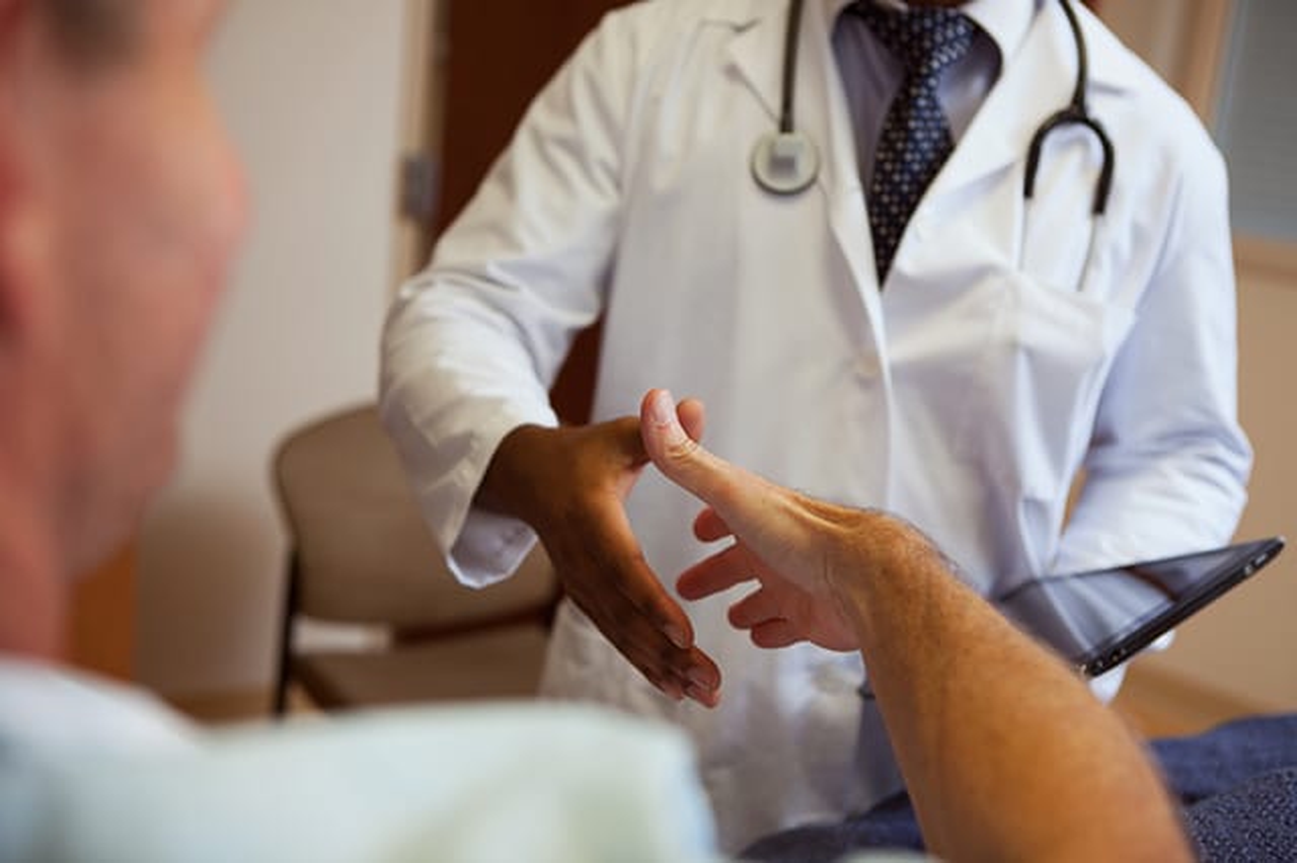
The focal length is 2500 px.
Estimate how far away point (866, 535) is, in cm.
164.1
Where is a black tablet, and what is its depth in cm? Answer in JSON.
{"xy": [1129, 602], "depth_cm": 187.1}
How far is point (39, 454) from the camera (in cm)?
111.8
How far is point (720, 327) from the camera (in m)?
2.068
